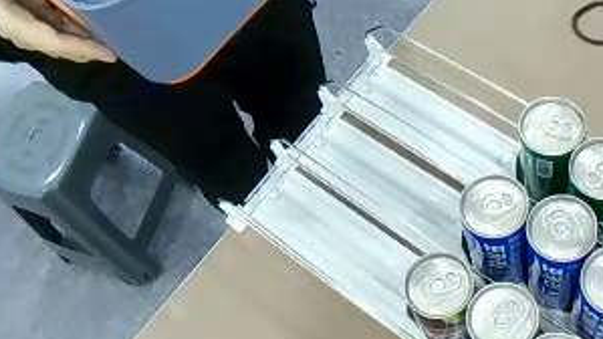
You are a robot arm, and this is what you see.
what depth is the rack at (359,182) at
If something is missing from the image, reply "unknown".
70.5 cm
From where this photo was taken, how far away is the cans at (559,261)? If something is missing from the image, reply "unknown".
49.9 cm
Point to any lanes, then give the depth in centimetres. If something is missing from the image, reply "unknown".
(380,130), 72.7 cm
